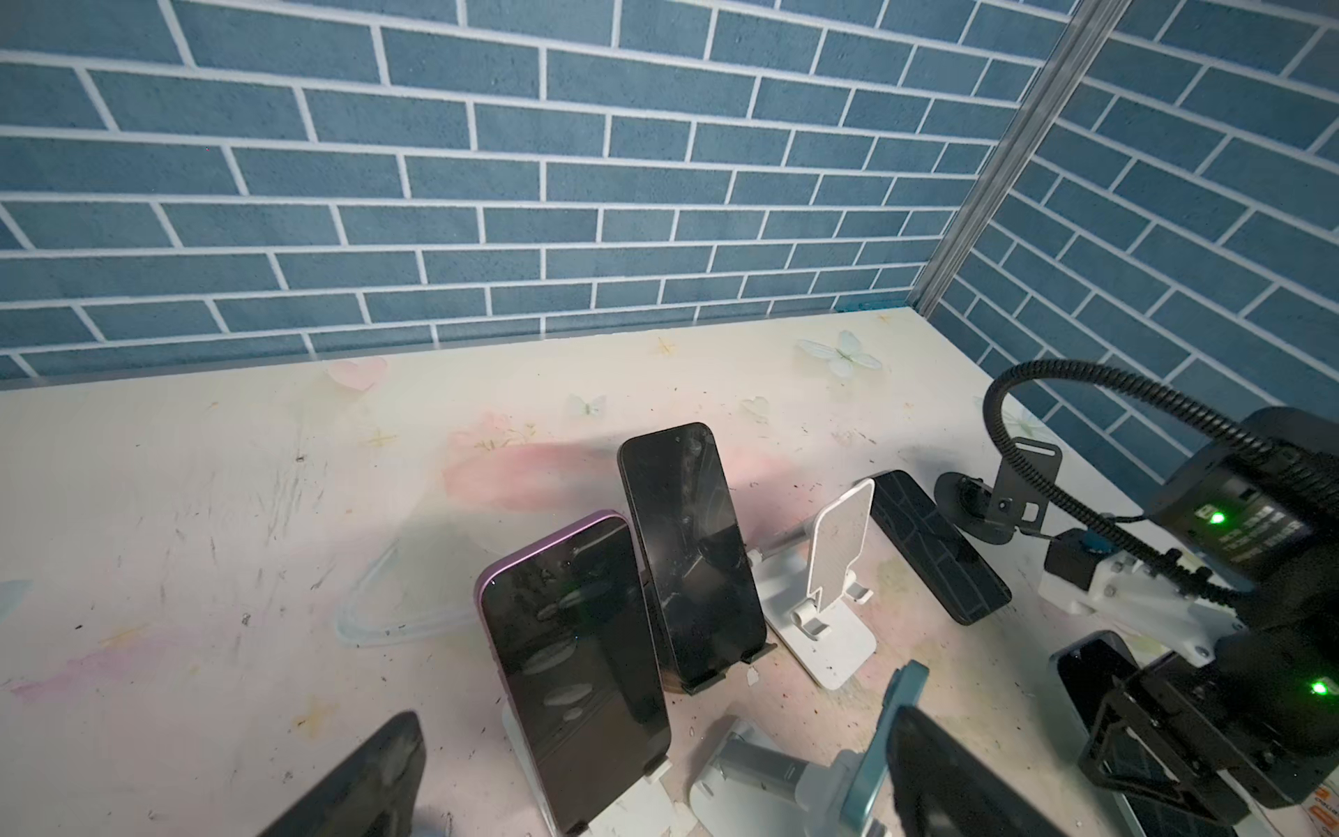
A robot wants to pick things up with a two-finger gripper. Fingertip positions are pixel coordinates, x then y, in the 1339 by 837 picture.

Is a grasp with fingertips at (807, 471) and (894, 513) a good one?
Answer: No

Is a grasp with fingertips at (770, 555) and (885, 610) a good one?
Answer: No

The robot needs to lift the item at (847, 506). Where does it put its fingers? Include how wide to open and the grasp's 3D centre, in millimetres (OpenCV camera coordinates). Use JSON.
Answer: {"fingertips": [[782, 503], [889, 549]], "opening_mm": 78, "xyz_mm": [130, 46, 332]}

